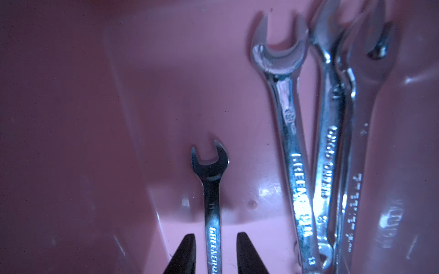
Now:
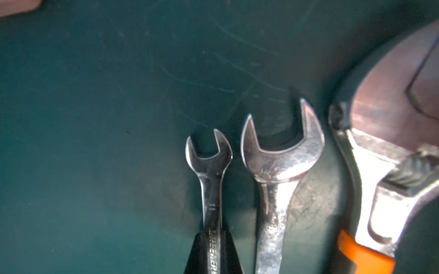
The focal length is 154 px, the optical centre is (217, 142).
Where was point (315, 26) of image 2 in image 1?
out of view
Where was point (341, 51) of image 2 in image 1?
out of view
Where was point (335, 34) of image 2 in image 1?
out of view
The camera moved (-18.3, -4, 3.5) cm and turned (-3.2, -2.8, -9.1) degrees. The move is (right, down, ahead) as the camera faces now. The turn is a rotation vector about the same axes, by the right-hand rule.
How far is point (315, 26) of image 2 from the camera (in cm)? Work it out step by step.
In image 1: out of view, so can't triangulate
Depth by eye ≈ 5.4 cm
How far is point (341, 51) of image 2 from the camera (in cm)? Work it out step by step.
In image 1: out of view, so can't triangulate
Depth by eye ≈ 5.5 cm
